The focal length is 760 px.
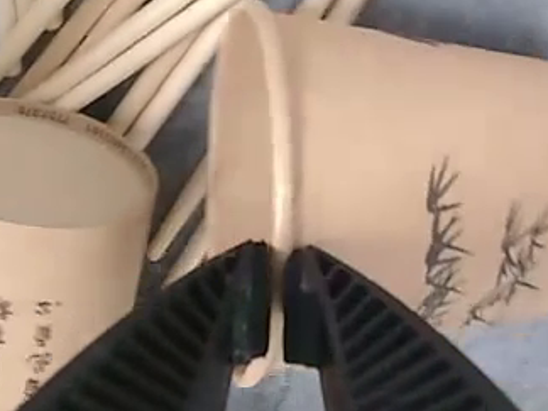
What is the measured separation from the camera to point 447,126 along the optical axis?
14.3cm

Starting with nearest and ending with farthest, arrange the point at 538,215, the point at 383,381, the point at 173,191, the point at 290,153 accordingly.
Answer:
the point at 383,381 → the point at 290,153 → the point at 538,215 → the point at 173,191

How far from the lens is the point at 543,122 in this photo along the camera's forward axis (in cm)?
15.8

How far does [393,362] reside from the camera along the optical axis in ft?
0.337

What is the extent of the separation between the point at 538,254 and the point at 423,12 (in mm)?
68

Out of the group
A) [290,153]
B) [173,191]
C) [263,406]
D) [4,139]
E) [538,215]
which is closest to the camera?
[290,153]

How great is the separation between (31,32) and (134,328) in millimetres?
109

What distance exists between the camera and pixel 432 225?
14.3 centimetres

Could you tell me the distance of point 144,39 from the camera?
0.188 metres

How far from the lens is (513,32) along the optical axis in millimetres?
188

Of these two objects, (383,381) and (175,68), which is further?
(175,68)

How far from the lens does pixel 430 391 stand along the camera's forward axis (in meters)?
0.098

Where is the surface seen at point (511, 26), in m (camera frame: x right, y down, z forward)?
(0.060, -0.046, 0.187)

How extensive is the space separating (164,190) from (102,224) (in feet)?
0.153

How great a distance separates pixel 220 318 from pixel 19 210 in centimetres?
6.6

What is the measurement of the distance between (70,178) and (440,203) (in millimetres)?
84

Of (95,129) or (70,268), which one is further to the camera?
(95,129)

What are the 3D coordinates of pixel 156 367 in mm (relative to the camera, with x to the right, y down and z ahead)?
(-15, 21, 102)

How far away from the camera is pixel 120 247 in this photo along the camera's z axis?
0.173m

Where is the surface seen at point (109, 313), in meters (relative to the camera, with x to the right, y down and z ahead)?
(-0.036, 0.023, 0.172)

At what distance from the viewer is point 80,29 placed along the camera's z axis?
0.191m

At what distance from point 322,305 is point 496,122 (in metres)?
0.059

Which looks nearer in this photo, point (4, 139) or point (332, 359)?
point (332, 359)
